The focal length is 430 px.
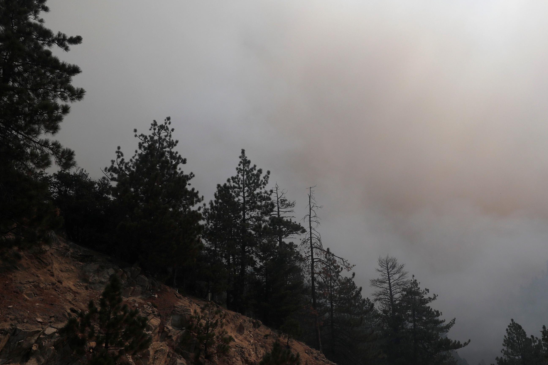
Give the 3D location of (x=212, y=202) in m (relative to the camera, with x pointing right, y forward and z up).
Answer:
(-5.43, 39.50, -1.96)

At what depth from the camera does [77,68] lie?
21510mm

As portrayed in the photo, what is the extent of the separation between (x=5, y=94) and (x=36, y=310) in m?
8.98

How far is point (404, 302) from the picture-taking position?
214ft

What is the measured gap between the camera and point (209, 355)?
82.9 ft

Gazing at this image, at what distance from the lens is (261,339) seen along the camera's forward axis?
32667 millimetres

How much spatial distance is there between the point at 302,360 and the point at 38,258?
2206cm

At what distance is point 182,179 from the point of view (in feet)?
98.7

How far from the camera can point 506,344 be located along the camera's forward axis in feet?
234

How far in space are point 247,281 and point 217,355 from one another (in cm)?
1499

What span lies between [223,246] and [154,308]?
39.8 ft

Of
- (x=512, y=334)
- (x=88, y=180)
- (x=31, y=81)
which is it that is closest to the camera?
(x=31, y=81)

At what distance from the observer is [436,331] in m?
62.1

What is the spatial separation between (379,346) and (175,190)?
4419 cm

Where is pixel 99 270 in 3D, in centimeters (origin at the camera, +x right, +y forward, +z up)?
(-1008, 2580, -524)

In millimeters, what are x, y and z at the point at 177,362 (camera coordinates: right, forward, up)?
(-5074, 22708, -9590)

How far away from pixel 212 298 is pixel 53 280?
15612mm

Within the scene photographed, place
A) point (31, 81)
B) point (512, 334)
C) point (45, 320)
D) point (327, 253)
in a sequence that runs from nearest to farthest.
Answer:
point (45, 320) < point (31, 81) < point (327, 253) < point (512, 334)

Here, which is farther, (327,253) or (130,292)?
(327,253)

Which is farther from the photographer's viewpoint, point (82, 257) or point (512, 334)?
point (512, 334)

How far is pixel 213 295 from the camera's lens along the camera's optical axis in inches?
1419

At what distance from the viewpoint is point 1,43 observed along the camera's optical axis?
790 inches

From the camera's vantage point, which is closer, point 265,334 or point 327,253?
point 265,334
